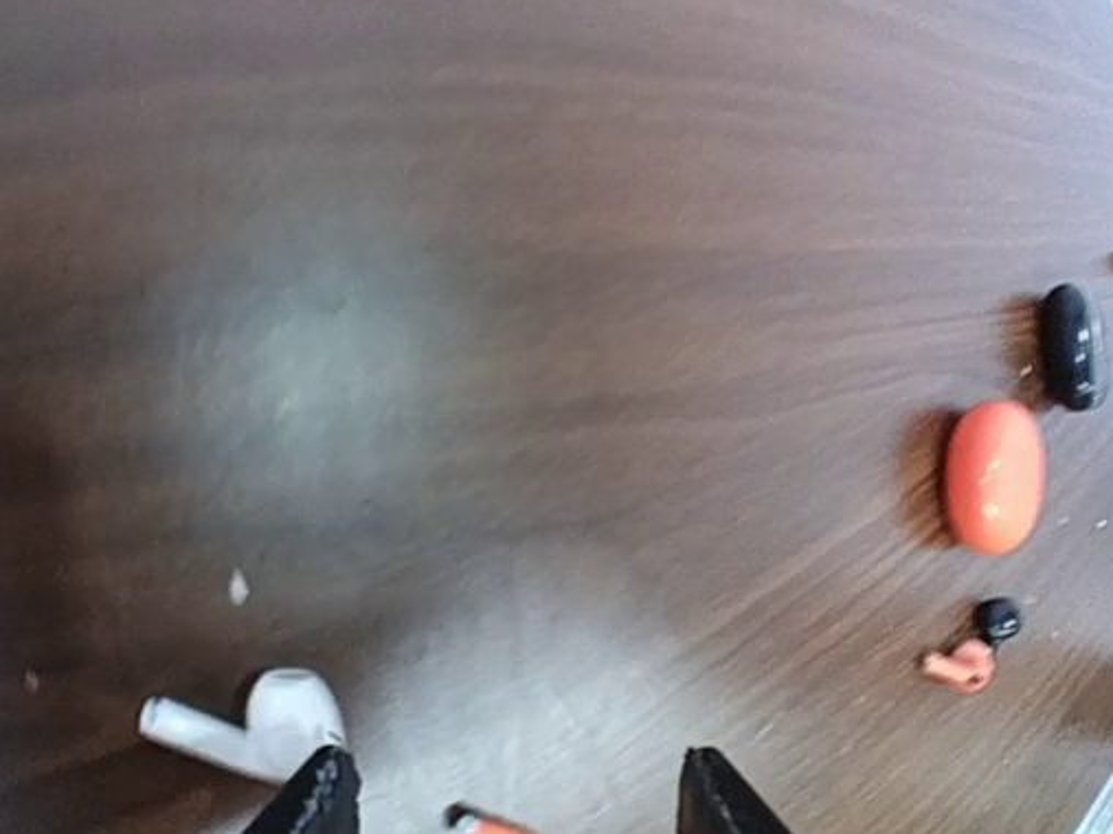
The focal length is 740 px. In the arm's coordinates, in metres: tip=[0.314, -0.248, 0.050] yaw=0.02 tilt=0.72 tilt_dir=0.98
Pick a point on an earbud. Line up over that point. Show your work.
Earbud: at (295, 714)
Spot straight below the gripper: (426, 719)
Error right in the picture ≈ -0.025 m
Error up in the picture ≈ 0.003 m
Picture right, in the arm's axes = (cos(yaw), sin(yaw)) = (cos(0.02), sin(0.02)) = (1.000, 0.020)
Picture up, in the arm's axes = (-sin(yaw), cos(yaw)) = (-0.020, 1.000)
Move = error right * picture right + error up * picture up = -0.025 * (1.000, 0.020) + 0.003 * (-0.020, 1.000) = (-0.025, 0.003) m
New position = tip + move = (0.314, -0.248) + (-0.025, 0.003) = (0.289, -0.245) m
Distance to move = sqrt((-0.025)^2 + 0.003^2) = 0.025 m
Already lined up (within 0.02 m)? 0.025 >= 0.02, so no
